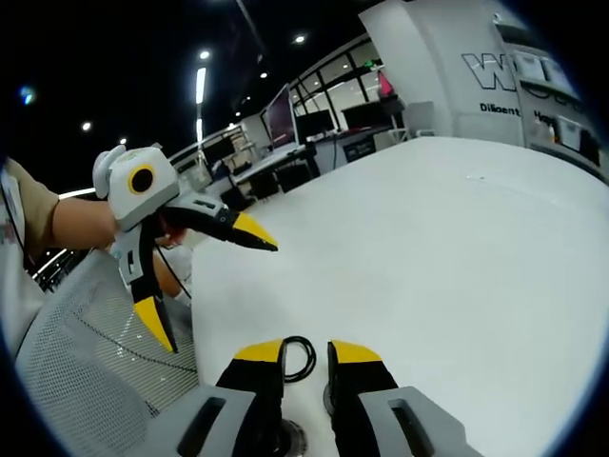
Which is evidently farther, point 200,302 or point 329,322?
point 200,302

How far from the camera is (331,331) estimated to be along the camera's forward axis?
0.558 feet

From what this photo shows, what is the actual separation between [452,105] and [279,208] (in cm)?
196.9

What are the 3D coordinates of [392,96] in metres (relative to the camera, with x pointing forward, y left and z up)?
(1.550, -0.879, 1.482)

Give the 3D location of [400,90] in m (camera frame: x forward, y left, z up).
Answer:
(1.528, -0.984, 1.583)

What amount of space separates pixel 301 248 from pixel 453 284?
216 mm

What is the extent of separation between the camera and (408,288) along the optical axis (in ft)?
0.582

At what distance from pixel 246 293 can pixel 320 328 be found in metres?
0.124

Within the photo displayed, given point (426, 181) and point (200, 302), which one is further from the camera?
point (426, 181)

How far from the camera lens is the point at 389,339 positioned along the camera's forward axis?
0.467ft

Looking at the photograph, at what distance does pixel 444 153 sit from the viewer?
50.0 centimetres

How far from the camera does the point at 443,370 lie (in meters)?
0.099

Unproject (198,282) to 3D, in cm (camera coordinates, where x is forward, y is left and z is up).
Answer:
(33.0, 20.1, -7.7)

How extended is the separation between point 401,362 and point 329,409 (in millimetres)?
64

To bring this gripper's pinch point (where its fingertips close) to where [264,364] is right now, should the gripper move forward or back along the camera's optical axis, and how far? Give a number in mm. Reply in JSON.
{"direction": "back", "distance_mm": 51}

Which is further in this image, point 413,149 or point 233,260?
point 413,149

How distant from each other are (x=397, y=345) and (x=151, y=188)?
25.0 cm

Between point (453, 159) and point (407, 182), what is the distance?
0.235 m

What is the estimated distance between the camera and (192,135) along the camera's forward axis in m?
3.460

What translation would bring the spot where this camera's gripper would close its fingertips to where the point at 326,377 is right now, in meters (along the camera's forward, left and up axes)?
(0.007, -0.012, -0.047)

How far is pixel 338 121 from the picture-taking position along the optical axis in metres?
3.194

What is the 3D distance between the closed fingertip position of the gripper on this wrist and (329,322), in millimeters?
59

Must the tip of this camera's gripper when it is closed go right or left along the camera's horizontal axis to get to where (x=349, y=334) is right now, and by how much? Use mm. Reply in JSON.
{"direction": "right", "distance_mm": 33}

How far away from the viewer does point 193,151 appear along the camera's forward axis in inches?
142.76

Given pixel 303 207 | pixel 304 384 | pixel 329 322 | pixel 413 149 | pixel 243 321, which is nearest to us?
pixel 304 384

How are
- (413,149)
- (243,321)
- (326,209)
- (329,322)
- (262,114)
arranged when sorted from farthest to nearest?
(262,114), (413,149), (326,209), (243,321), (329,322)

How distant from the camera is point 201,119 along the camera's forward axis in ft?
10.080
